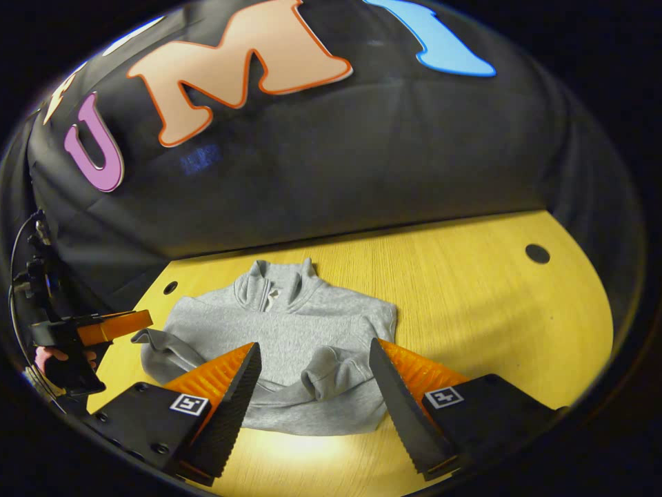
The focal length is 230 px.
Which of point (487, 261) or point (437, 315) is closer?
point (437, 315)

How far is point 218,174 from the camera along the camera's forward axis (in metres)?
0.366

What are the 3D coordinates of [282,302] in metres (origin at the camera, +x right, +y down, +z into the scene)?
(-0.072, 0.092, 0.316)

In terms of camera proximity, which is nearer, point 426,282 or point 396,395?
point 396,395

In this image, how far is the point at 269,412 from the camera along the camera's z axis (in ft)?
0.558

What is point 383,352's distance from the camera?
0.399 feet

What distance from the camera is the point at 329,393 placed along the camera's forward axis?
0.574 ft

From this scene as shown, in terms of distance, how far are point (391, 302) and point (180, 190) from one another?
473mm

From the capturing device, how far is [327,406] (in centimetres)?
17.4

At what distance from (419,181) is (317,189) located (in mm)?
187

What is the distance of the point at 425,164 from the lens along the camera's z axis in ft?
1.119

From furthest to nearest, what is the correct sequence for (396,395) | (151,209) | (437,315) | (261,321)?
1. (151,209)
2. (261,321)
3. (437,315)
4. (396,395)

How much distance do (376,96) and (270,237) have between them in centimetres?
37.5

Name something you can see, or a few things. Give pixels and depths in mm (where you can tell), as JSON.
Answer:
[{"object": "sweatshirt", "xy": [284, 325], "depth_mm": 269}, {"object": "table", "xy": [491, 310], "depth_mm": 224}, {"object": "folded cuff", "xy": [325, 373]}]

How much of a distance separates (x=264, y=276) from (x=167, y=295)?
11.79 inches

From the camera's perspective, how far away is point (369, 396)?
0.179 metres

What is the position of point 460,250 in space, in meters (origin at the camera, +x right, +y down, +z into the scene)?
(0.221, 0.002, 0.329)

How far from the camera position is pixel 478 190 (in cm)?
35.8
